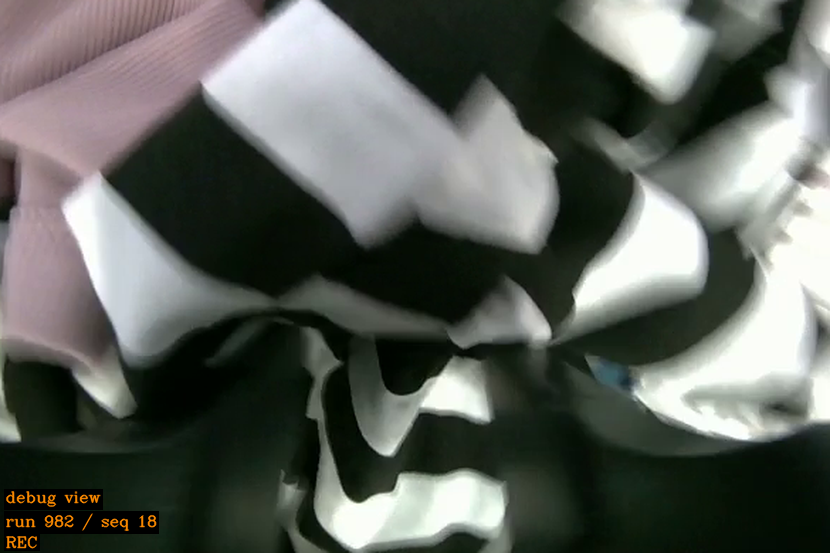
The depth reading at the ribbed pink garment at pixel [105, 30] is 0.12 metres.
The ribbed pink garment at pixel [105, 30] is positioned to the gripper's left.
